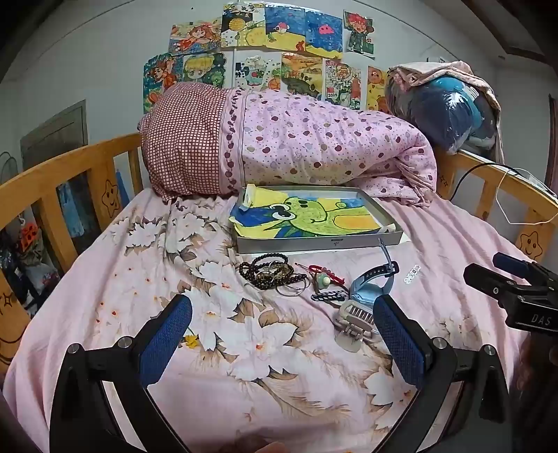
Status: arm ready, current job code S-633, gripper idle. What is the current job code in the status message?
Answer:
S-633
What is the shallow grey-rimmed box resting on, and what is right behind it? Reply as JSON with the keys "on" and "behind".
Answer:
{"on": "bed", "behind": "folded bedding"}
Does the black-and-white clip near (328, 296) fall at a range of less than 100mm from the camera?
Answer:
No.
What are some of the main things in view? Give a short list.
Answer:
Bed, folded bedding, shallow box, bracelets or cords, wall pictures
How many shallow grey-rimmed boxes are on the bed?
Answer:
One
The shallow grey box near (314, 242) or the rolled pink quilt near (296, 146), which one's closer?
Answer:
The shallow grey box.
